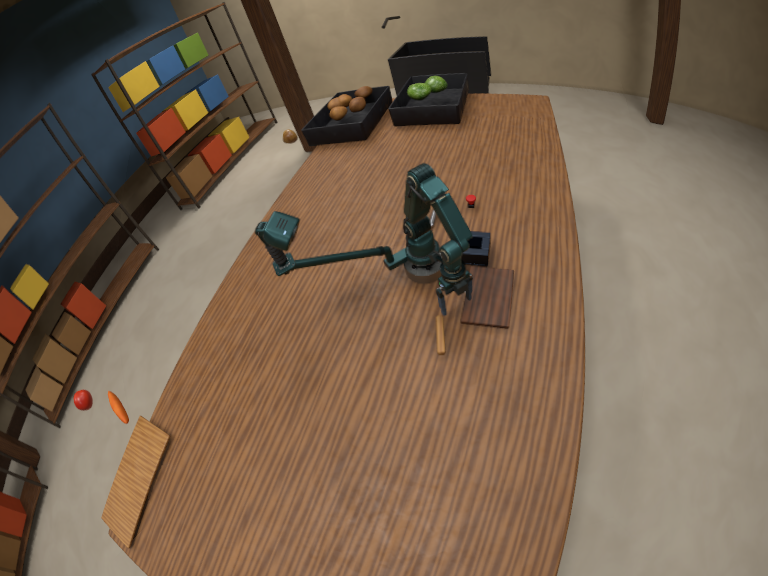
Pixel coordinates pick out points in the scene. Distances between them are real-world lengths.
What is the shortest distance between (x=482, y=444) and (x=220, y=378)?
2.949 ft

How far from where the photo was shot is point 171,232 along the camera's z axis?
11.236 feet

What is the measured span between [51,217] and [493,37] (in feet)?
19.513

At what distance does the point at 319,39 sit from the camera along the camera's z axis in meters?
3.958

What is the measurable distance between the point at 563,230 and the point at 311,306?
97.5cm

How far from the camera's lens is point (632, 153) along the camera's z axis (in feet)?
8.114

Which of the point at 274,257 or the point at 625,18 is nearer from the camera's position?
the point at 274,257

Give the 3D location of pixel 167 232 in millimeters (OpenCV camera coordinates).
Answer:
(-2591, -664, 3459)

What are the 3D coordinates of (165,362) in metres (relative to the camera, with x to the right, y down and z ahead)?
(-1.712, 0.584, 2.238)

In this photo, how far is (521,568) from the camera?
22.18 inches

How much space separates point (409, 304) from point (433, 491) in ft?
1.921

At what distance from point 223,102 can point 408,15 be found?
106.91 inches

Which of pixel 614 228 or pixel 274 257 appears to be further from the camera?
pixel 614 228

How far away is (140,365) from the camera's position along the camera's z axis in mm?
2284

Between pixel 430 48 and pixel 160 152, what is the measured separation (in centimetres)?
318.3

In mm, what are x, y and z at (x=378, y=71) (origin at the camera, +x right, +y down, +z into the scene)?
(-80, -3131, 4227)

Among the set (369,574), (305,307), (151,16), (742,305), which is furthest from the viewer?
(151,16)

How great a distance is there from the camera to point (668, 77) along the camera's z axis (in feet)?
7.252

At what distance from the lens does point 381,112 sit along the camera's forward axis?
200.8 centimetres

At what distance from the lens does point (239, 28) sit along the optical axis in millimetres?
3929

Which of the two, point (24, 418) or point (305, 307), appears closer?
point (305, 307)

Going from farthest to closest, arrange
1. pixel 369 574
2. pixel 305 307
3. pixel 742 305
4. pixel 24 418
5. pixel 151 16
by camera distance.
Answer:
pixel 151 16
pixel 24 418
pixel 742 305
pixel 305 307
pixel 369 574

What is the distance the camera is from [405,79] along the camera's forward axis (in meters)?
2.918
